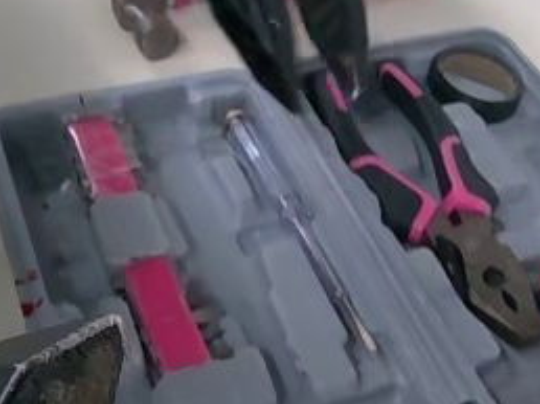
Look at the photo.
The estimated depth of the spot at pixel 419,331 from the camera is 28.1 cm.
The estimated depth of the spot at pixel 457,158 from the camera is 33.7 cm.
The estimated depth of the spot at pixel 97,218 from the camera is 30.1 cm.
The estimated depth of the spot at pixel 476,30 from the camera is 40.3 cm.
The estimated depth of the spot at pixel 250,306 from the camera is 28.9 cm.
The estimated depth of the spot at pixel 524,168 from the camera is 35.4 cm.
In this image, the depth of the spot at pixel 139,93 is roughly 34.8 cm.
